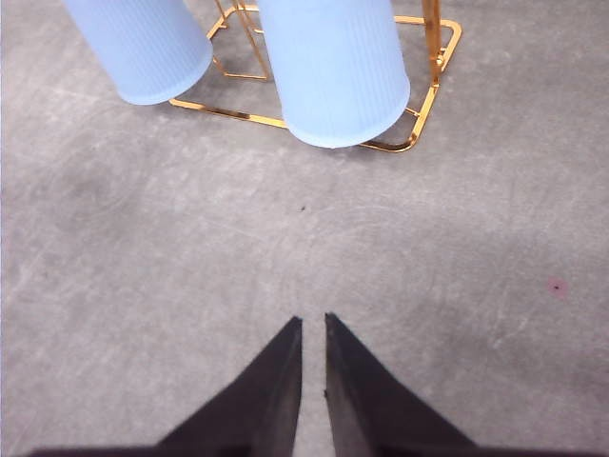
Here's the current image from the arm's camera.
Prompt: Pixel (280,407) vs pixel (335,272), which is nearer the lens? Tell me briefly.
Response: Pixel (280,407), it seems.

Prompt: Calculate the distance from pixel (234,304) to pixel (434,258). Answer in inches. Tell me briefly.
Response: I'd say 5.0 inches.

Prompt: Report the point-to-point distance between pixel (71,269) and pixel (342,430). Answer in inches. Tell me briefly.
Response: Around 11.7 inches.

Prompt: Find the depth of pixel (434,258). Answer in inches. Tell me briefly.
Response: It's 10.0 inches away.

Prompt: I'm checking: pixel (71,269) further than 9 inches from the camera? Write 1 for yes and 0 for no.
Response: 1

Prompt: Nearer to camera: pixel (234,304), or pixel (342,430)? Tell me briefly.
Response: I'd say pixel (342,430).

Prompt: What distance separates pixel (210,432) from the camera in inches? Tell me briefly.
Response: 2.8 inches from the camera.

